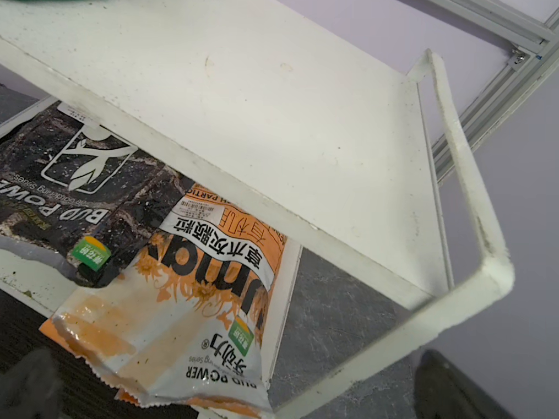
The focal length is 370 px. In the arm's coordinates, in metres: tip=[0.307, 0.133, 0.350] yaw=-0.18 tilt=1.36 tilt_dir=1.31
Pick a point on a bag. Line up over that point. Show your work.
Bag: pixel (164, 331)
Where the gripper would land: (234, 374)
Offset right in the image ≈ 0.003 m
Offset up in the image ≈ 0.073 m
Image right, in the arm's axes = (cos(yaw), sin(yaw)) = (cos(-0.18), sin(-0.18)) = (0.984, -0.179)
Image up, in the arm's axes = (-sin(yaw), cos(yaw)) = (0.179, 0.984)
Move = offset right × image right + offset up × image up = 0.003 × (0.984, -0.179) + 0.073 × (0.179, 0.984) = (0.016, 0.071) m
New position = tip + move = (0.307, 0.133) + (0.016, 0.071) = (0.323, 0.204) m
Length of the move = √(0.016² + 0.071²) = 0.073 m
Already lined up (within 0.02 m)? 0.073 ≥ 0.02, so no
